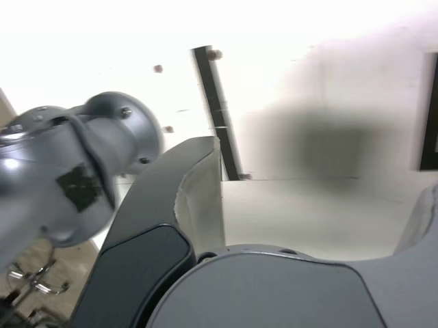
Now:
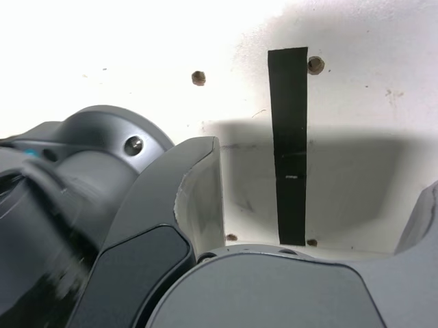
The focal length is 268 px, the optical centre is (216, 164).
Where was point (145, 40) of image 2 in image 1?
[128, 50]
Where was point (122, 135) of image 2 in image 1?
[119, 106]
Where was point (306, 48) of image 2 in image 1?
[210, 46]
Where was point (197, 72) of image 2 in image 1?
[158, 65]
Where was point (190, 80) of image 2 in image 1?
[152, 71]
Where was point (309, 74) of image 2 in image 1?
[217, 60]
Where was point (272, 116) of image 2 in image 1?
[203, 87]
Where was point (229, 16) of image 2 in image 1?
[169, 32]
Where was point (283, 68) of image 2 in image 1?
[202, 58]
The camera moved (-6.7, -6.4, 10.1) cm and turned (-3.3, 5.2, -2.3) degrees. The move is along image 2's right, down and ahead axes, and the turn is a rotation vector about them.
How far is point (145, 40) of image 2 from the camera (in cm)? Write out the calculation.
Match in image 1: (128, 50)
Lens distortion: small
Without the rotation = (128, 50) rotated by (3.3, -5.2, 2.3) degrees = (103, 23)
Disparity in x = 103 − 145 = -42 px
Pixels from centre = 103 − 216 = -113 px
Depth = (focal length × move right − pixels from centre × move ahead) ÷ disparity = (268 × (-6.7) − (-113) × 10.1) ÷ (-42) = (-1795.6 − (-1141.3)) ÷ (-42) = -654.3 ÷ (-42) = 15.6 cm
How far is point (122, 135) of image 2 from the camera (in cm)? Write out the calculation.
Match in image 1: (119, 106)
Lens distortion: small
Without the rotation = (119, 106) rotated by (3.3, -5.2, 2.3) degrees = (92, 82)
Disparity in y = 82 − 135 = -53 px
Pixels from centre = 82 − 164 = -82 px
Depth = (focal length × move down − pixels from centre × move ahead) ÷ disparity = (268 × (-6.4) − (-82) × 10.1) ÷ (-53) = (-1715.2 − (-828.2)) ÷ (-53) = -887 ÷ (-53) = 16.7 cm
